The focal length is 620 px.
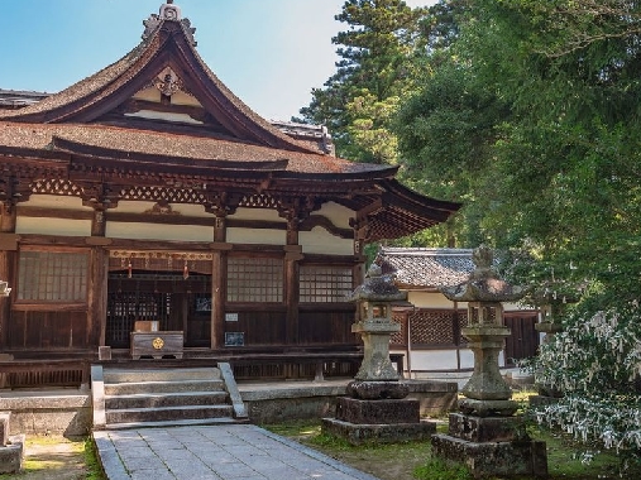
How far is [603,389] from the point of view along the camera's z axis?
6.30m

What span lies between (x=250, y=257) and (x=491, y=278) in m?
7.23

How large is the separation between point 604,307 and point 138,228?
1003 cm

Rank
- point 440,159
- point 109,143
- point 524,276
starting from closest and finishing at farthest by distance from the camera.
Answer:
point 524,276 < point 109,143 < point 440,159

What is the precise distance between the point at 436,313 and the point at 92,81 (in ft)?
46.3

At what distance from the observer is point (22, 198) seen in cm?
1256

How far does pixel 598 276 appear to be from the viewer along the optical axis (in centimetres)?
631

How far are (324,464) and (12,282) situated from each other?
7.92m

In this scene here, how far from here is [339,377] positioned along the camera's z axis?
1427 centimetres

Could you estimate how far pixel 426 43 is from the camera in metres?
32.7

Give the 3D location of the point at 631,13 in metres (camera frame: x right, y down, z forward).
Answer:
(3.18, -2.32, 6.19)

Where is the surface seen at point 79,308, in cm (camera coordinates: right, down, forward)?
(-480, 137, 1253)

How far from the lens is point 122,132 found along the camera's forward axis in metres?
14.2

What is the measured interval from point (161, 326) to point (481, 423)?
45.8ft

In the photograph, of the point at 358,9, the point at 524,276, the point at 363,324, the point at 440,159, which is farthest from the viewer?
the point at 358,9

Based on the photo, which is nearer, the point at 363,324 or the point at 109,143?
the point at 363,324

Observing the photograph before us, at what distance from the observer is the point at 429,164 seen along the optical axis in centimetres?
1679

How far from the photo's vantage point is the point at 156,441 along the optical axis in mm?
9027

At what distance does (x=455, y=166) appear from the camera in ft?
55.3

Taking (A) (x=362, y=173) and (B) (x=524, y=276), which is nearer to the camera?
(B) (x=524, y=276)

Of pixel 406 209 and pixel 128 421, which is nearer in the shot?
pixel 128 421

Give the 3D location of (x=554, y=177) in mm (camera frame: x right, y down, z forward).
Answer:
(4075, -1090, 10580)

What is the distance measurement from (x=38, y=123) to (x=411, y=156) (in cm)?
959
